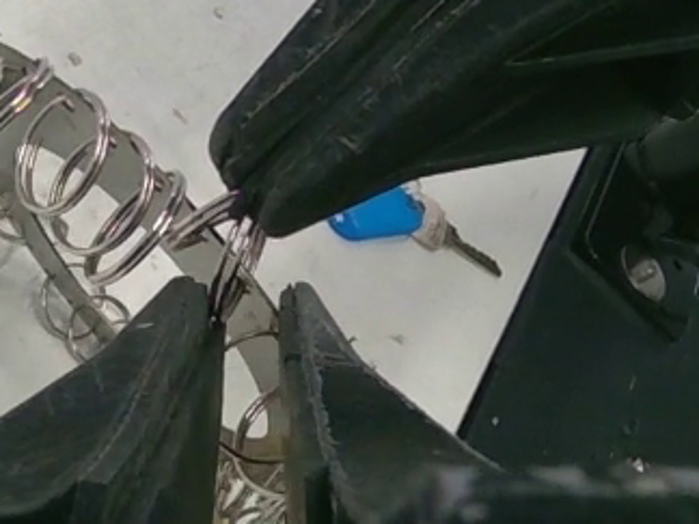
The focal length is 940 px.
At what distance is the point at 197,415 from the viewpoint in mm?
117

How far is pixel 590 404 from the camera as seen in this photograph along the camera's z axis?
0.409 m

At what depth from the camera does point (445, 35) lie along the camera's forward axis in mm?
119

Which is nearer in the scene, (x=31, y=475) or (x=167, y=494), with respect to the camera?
(x=31, y=475)

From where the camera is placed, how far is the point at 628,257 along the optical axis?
18.35 inches

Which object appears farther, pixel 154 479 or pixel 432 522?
pixel 154 479

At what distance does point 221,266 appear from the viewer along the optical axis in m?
0.143

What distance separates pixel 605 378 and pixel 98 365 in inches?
13.82

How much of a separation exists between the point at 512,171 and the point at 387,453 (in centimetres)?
38.8

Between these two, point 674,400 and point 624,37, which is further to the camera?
point 674,400

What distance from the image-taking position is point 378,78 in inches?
4.80

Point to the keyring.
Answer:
[57, 162]

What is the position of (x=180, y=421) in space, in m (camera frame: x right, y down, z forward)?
(-0.018, 0.017, 0.101)

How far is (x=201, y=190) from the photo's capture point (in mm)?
328

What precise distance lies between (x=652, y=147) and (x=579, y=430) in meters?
0.178

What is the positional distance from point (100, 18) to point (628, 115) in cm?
23.3

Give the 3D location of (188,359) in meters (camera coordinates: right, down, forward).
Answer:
(-0.019, 0.011, 0.109)

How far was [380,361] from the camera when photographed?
34.8 cm
